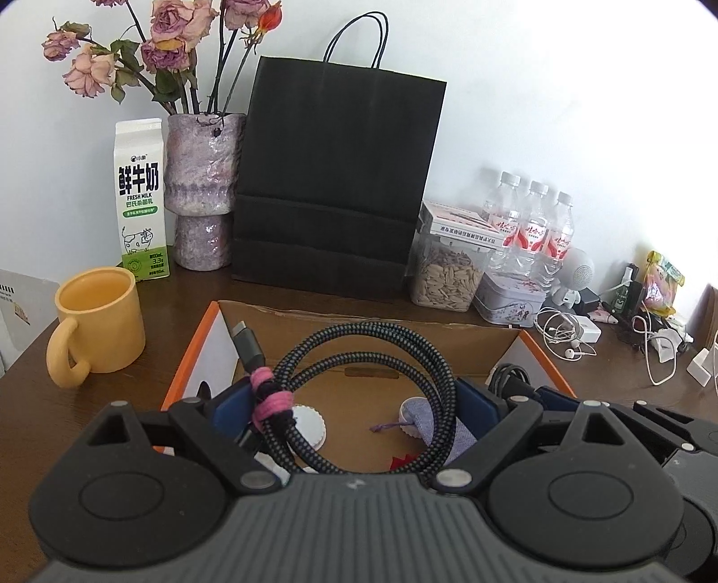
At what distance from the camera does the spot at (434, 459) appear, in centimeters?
Approx. 12.1 cm

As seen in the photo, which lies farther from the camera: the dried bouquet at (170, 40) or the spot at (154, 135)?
The spot at (154, 135)

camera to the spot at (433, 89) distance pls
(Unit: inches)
Approx. 14.0 in

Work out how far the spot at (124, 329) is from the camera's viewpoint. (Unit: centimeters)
Approx. 26.9 cm

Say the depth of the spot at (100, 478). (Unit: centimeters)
Approx. 4.7 cm

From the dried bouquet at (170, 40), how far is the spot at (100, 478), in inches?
Approx. 16.0 in

